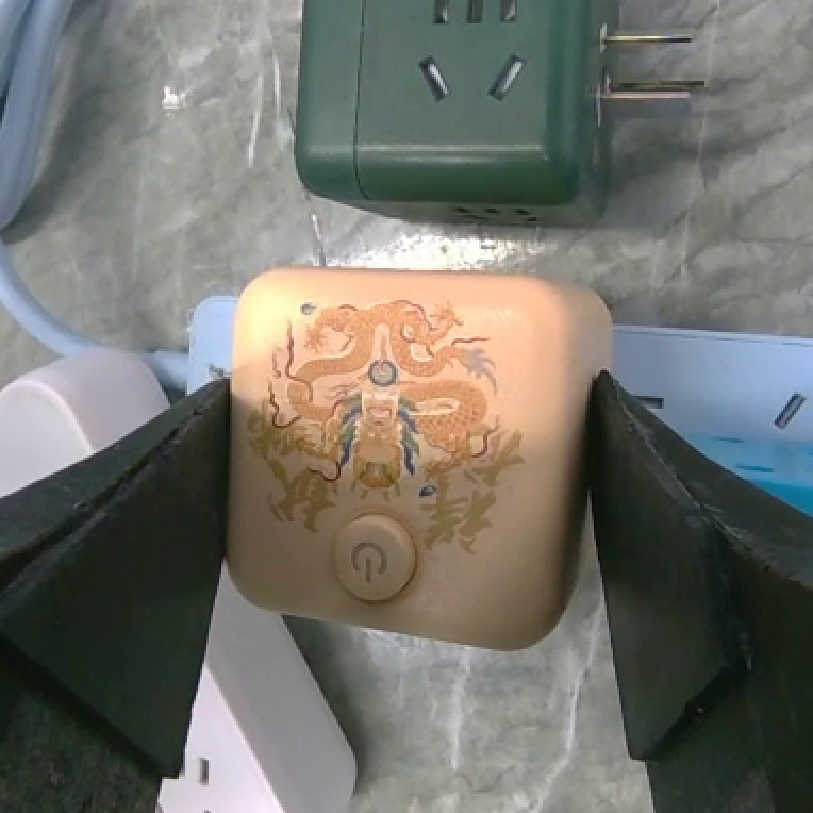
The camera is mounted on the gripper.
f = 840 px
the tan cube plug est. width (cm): 5.5
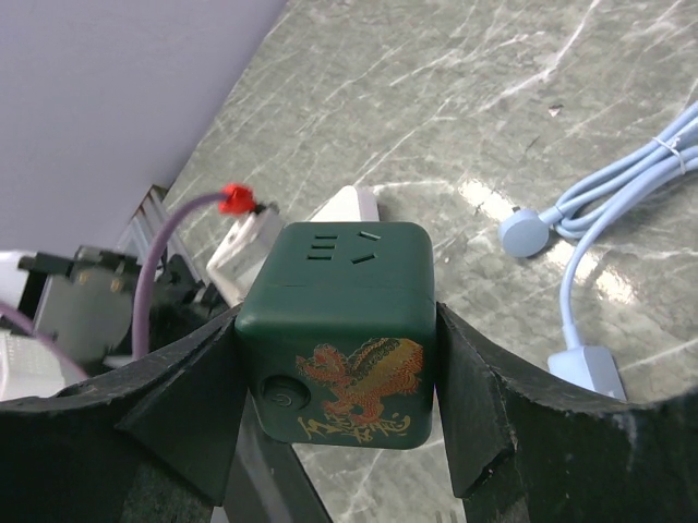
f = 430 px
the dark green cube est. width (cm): 5.3
